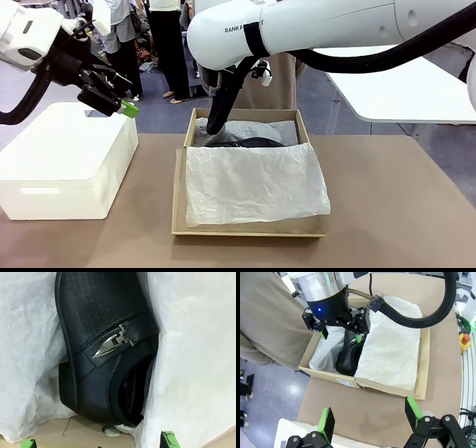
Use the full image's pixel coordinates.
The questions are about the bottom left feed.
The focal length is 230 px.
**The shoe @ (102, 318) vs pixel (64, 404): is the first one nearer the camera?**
Yes

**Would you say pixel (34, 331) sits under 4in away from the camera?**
No

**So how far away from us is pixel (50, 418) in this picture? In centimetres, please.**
Roughly 31.6cm from the viewpoint.

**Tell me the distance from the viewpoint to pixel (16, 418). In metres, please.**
Depth: 0.250m.

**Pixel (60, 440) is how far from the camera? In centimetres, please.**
The camera is 28.4cm from pixel (60, 440).

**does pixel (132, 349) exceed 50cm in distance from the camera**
No

